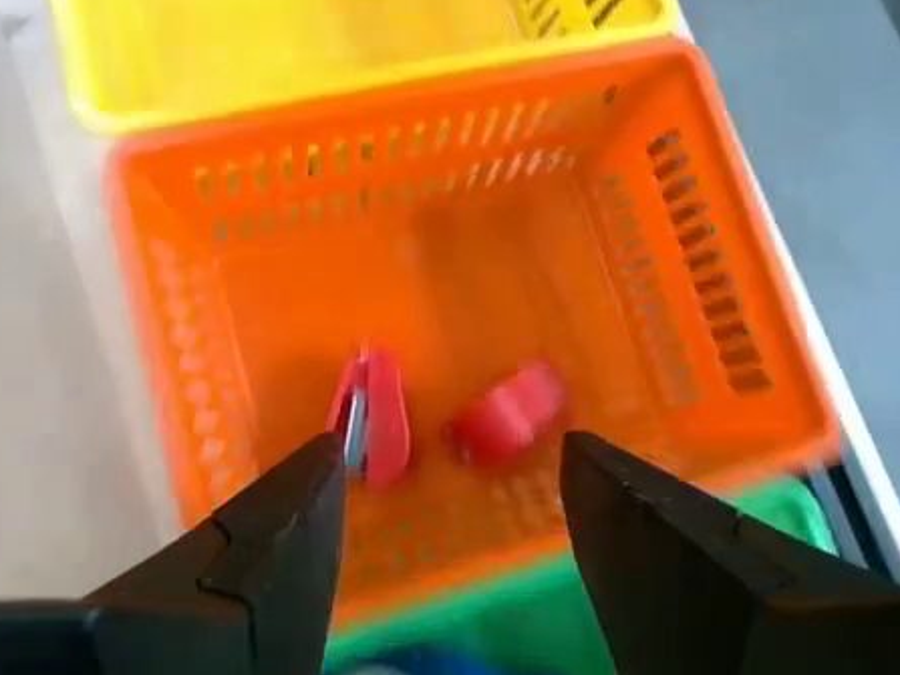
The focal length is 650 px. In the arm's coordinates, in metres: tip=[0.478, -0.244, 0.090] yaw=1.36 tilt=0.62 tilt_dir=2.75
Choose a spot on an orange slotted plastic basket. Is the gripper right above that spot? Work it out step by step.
Orange slotted plastic basket: at (484, 220)
Where the gripper would land: (403, 479)
Offset right in the picture ≈ 0.026 m
Offset up in the picture ≈ 0.083 m
Picture right, in the arm's axes = (cos(yaw), sin(yaw)) = (cos(1.36), sin(1.36)) = (0.209, 0.978)
Picture up, in the arm's axes = (-sin(yaw), cos(yaw)) = (-0.978, 0.209)
Move = offset right · picture right + offset up · picture up = 0.026 · (0.209, 0.978) + 0.083 · (-0.978, 0.209) = (-0.076, 0.043) m
New position = tip + move = (0.478, -0.244) + (-0.076, 0.043) = (0.402, -0.201) m
Distance to move = √((-0.076)² + 0.043²) = 0.087 m
Lined up (within 0.02 m)? 0.087 ≥ 0.02, so no
